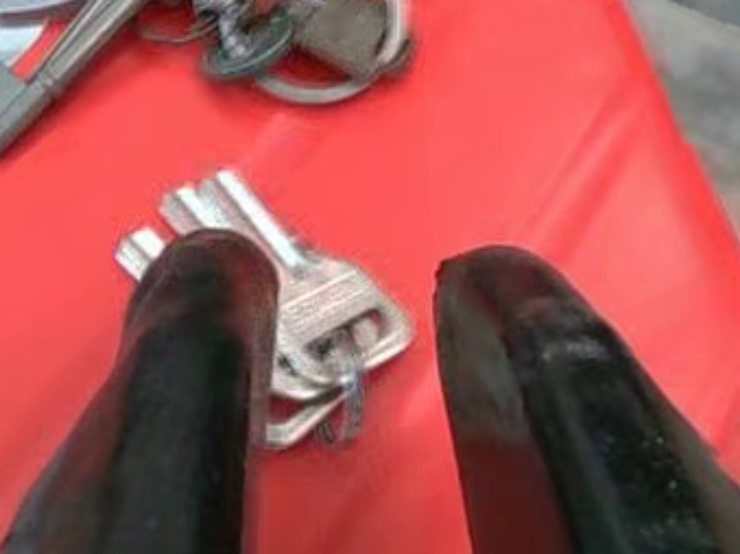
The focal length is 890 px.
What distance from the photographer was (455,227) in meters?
0.15

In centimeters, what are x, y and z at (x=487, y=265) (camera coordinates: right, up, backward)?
(1.2, 0.1, -9.5)

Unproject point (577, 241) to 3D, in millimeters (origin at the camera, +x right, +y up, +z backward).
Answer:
(34, 6, -149)

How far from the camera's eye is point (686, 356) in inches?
5.53

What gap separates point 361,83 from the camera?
6.25 inches

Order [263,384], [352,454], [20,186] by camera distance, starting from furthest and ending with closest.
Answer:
1. [20,186]
2. [352,454]
3. [263,384]

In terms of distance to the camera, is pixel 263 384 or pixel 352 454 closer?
pixel 263 384

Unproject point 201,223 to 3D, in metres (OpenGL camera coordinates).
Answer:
(-0.029, 0.009, -0.146)

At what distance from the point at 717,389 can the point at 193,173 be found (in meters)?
0.09

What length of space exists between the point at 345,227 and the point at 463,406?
2.51 inches

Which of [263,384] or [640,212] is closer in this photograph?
[263,384]

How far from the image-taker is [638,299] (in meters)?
0.14

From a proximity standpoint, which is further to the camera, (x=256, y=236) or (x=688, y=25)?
(x=688, y=25)

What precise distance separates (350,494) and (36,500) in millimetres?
73

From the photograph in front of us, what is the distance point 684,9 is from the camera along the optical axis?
74.3 centimetres

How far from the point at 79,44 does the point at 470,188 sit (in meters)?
0.08

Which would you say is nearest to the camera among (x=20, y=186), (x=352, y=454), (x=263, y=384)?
(x=263, y=384)

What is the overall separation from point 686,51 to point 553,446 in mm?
730

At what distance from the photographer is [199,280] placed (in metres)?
0.08

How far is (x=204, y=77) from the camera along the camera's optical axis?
0.538 feet

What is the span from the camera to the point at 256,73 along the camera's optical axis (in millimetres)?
156

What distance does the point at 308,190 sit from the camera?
15.3 cm

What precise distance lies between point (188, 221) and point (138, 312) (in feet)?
0.23
